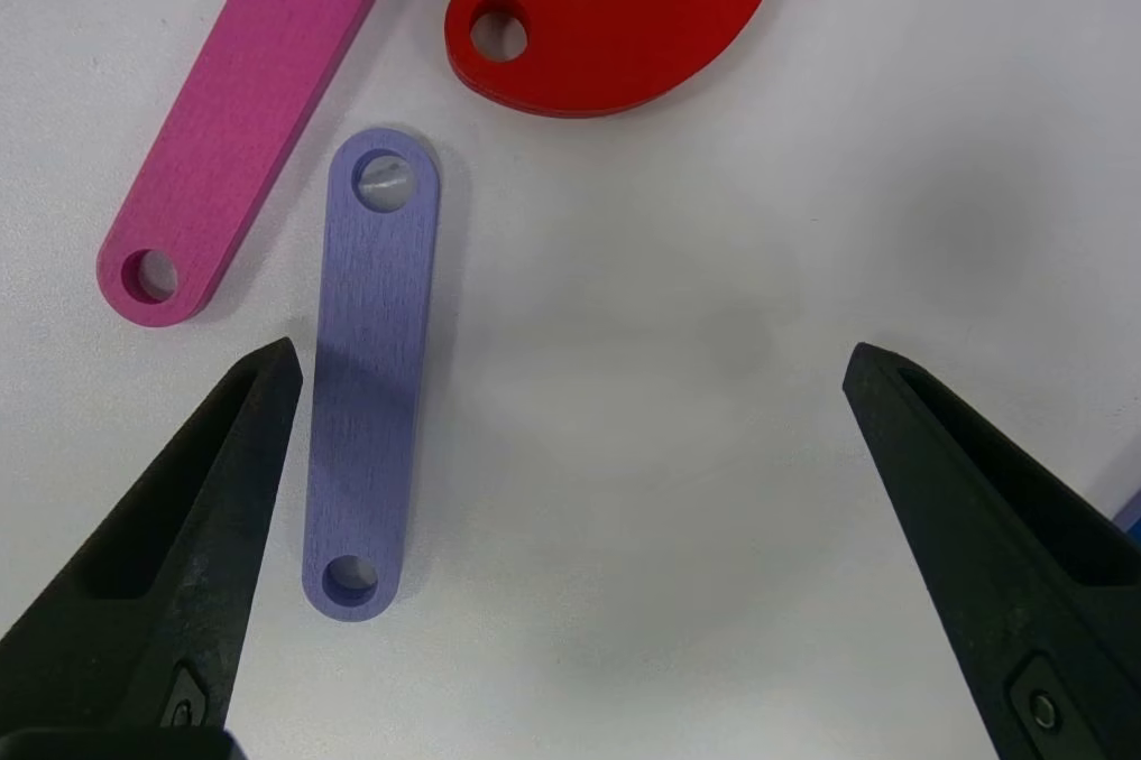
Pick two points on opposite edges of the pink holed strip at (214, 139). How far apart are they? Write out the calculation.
Real span ≈ 2.0 cm
Edges: (167, 114), (279, 175)
Span in pixels = √((279 − 167)² + (175 − 114)²) = 128 px
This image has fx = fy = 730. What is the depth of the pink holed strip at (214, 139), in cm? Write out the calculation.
Distance = focal length × real span ÷ span in pixels = 730 × 2.0 ÷ 128 = 11.4 cm
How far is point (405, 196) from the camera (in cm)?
12.4
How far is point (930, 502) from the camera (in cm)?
9.7
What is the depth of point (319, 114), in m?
0.12
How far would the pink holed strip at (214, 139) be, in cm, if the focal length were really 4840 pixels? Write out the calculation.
Distance = focal length × real span ÷ span in pixels = 4840 × 2.0 ÷ 128 = 75.6 cm
